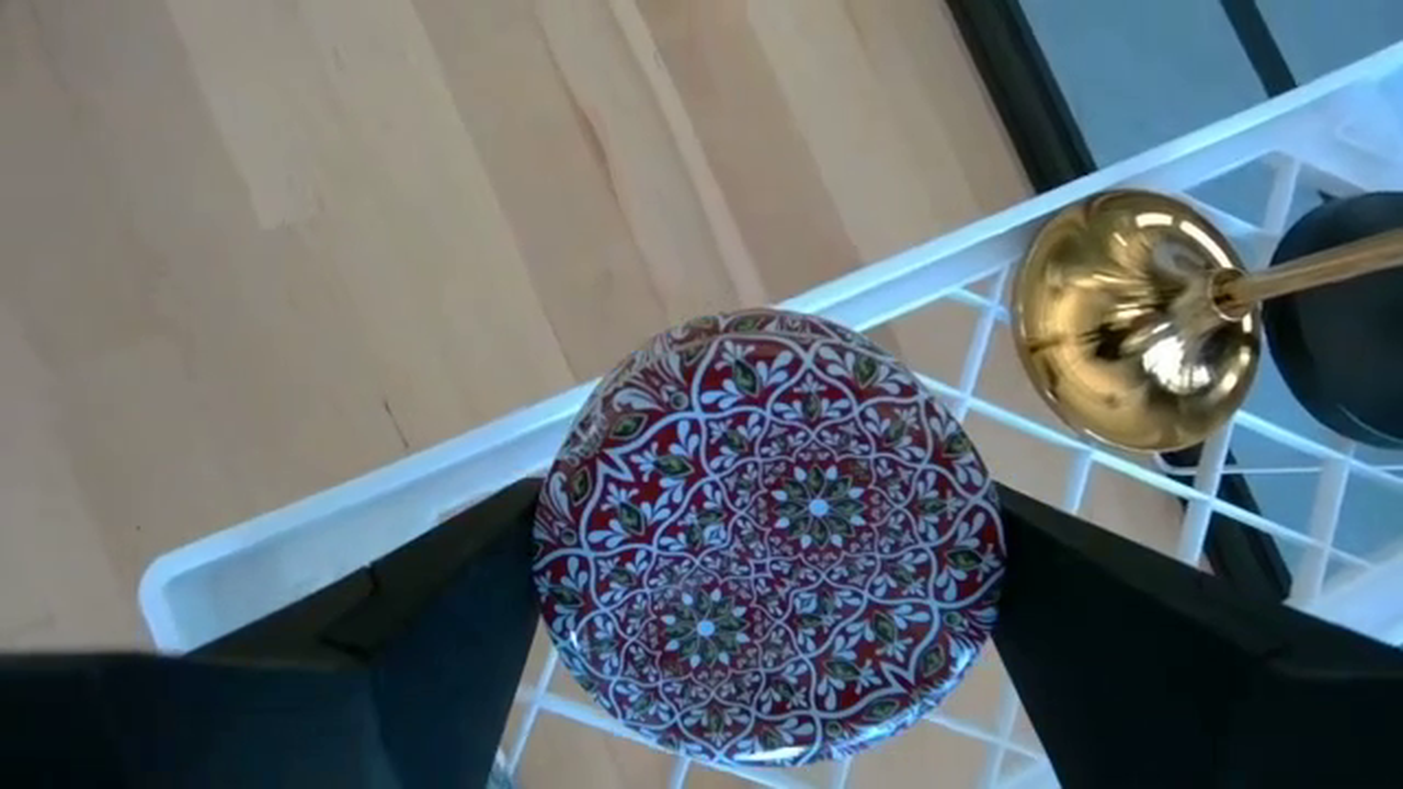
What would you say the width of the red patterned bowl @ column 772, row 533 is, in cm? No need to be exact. 6
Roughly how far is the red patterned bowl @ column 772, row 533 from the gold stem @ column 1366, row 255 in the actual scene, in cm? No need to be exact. 13
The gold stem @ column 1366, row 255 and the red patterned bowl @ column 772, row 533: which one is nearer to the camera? red patterned bowl
